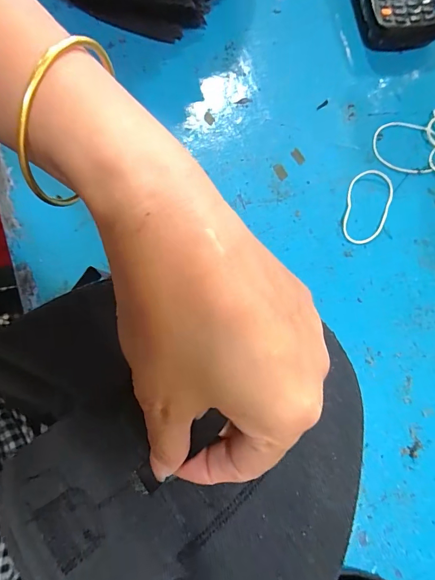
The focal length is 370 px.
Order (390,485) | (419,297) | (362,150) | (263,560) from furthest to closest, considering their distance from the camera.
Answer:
(362,150) → (419,297) → (390,485) → (263,560)

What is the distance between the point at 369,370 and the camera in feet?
0.897

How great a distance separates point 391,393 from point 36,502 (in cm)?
23.4

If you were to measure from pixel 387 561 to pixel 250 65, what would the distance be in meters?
0.401

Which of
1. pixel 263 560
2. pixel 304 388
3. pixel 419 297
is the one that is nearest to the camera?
pixel 304 388

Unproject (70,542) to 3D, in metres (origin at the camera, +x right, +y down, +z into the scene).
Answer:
(-0.066, 0.114, 0.162)

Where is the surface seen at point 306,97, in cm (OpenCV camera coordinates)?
(7.7, -16.6, 33.4)

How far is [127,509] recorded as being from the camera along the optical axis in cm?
16.8

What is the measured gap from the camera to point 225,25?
0.350m

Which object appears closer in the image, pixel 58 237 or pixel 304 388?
pixel 304 388

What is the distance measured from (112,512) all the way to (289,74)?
1.177 ft

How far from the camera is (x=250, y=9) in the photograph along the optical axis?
13.97 inches

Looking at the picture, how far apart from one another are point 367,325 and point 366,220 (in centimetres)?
8.5

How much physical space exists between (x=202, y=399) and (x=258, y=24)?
1.201ft

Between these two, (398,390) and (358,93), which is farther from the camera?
(358,93)

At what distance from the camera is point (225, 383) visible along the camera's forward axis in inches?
4.60

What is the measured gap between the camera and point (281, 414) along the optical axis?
12.0cm

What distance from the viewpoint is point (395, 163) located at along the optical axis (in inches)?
12.58

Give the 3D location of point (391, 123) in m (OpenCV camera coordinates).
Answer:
(0.150, -0.143, 0.332)

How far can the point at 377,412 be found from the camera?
265mm

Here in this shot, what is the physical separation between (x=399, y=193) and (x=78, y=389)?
285 millimetres

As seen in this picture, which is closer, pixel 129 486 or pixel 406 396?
pixel 129 486

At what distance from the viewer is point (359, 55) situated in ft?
1.147
